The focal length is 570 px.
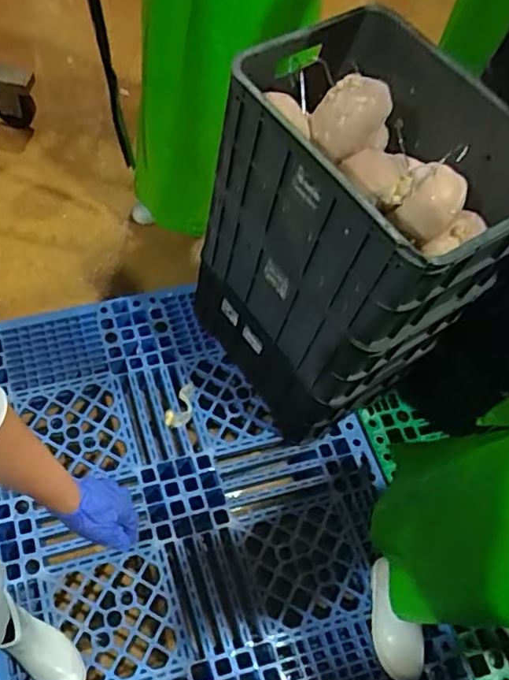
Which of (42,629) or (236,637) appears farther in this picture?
(236,637)

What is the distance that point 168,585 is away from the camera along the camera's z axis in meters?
1.242

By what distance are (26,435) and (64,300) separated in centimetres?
123.5

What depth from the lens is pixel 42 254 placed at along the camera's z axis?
1783 mm

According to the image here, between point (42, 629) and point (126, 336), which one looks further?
point (126, 336)

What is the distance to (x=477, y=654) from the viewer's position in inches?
50.73

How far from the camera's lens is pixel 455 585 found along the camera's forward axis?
3.165ft

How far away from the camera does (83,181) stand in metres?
1.931

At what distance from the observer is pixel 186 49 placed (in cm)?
134.3

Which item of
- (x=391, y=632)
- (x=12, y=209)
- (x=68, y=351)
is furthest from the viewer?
(x=12, y=209)

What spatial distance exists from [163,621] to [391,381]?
0.770 metres

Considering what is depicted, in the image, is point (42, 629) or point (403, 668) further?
point (403, 668)

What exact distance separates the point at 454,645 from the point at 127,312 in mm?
1120

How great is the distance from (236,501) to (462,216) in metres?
0.769

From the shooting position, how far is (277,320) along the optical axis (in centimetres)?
127.3

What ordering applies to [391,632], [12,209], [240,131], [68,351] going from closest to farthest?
[240,131], [391,632], [68,351], [12,209]

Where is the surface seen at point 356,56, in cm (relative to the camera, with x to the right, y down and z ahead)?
(16.7, -50.0, 113.8)

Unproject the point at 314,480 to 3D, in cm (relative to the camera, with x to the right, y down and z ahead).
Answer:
(13.6, 35.1, 142.9)

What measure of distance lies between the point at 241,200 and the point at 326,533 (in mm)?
779

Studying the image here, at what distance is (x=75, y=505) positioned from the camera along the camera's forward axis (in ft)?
1.809

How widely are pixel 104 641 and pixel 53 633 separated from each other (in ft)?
0.376

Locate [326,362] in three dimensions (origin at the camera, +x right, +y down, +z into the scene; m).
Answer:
(0.129, 0.049, 1.155)

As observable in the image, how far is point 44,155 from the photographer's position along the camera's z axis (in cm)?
198.3
